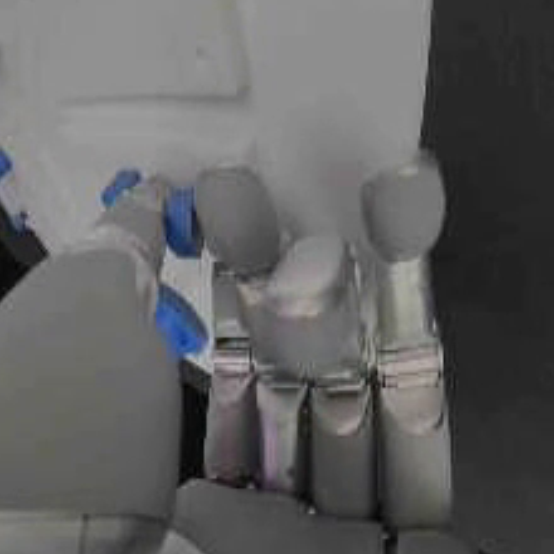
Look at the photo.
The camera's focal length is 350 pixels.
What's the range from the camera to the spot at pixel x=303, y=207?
117 mm
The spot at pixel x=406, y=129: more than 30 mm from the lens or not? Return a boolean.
true
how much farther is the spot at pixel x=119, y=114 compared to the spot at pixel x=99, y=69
21 mm
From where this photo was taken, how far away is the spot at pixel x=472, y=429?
157 mm
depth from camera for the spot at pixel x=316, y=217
117 mm
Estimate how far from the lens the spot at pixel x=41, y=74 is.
122 mm
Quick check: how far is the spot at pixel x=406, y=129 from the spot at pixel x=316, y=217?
43 mm
